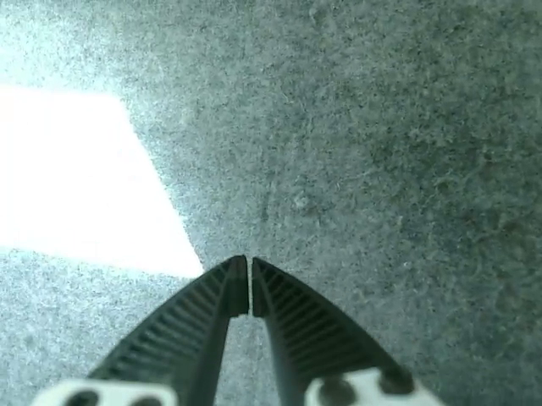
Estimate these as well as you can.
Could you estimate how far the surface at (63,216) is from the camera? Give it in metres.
0.291 meters

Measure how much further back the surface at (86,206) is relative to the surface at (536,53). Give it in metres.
0.041 meters

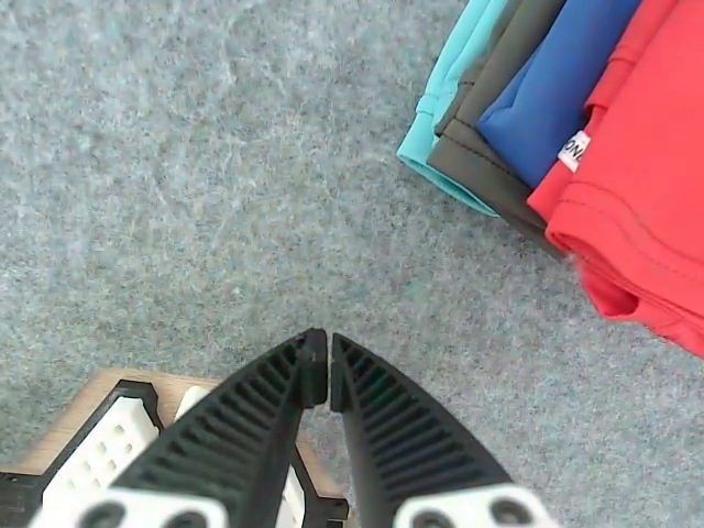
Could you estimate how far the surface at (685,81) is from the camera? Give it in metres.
0.142 meters

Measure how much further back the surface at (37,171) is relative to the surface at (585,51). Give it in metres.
0.035 meters

